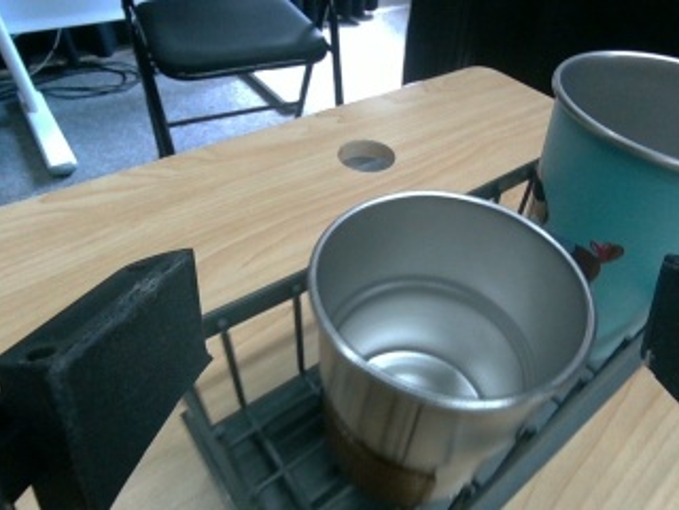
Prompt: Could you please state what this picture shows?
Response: The picture shows a silver cup and a teal cup in a dark wire basket on a light wooden table, viewed between two black gripper fingers, with a black chair in the background.

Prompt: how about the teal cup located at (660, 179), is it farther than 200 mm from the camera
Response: No

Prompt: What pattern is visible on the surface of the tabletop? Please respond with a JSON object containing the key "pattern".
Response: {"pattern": "wood grain"}

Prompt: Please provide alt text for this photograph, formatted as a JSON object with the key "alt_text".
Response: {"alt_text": "Two metal cups in a dark wire basket on a wooden table, with black gripper fingers at the edges and a black chair behind."}

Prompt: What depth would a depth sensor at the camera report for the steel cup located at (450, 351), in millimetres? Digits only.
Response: 191

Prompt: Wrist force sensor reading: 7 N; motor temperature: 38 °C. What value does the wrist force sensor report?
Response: The wrist force sensor reports 7 N.

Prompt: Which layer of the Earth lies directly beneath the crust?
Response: The mantle lies directly beneath the Earth's crust.

